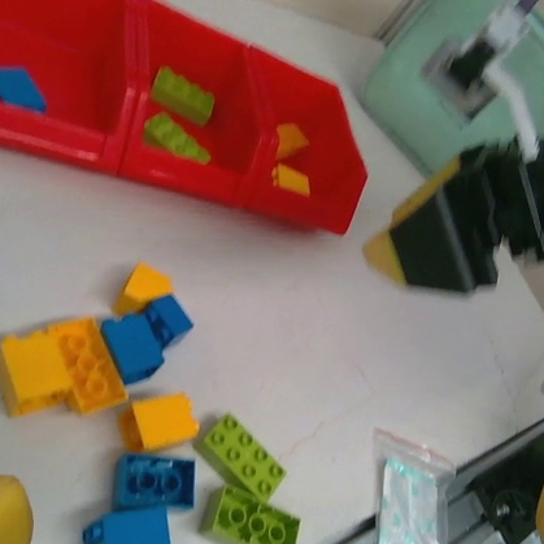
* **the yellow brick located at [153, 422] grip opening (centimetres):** 3
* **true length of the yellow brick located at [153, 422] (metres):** 0.05
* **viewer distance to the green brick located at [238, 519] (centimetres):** 34
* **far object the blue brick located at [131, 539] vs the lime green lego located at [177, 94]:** lime green lego
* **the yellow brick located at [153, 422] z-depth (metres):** 0.33
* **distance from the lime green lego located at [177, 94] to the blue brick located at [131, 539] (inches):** 16
